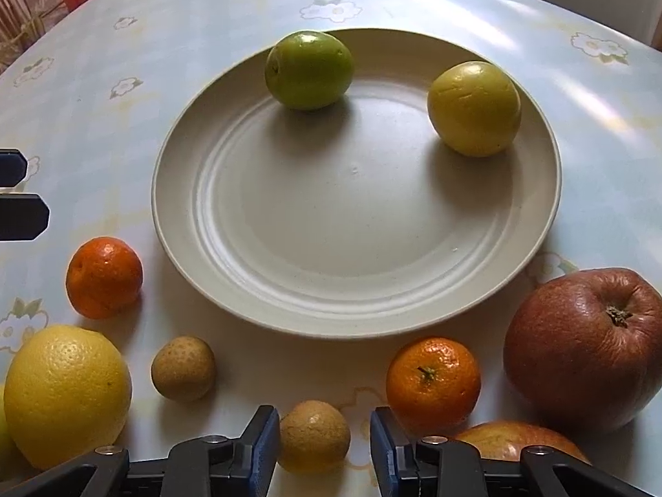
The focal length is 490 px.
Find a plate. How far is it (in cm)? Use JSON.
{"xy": [348, 268], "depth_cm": 21.7}
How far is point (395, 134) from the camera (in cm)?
24.5
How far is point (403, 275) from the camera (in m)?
0.21
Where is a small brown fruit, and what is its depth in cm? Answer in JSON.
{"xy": [313, 436], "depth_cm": 14.2}
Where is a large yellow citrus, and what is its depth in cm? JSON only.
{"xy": [66, 395], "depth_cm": 16.1}
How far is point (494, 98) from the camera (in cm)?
19.8
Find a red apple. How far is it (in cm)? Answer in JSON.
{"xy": [590, 349], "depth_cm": 13.4}
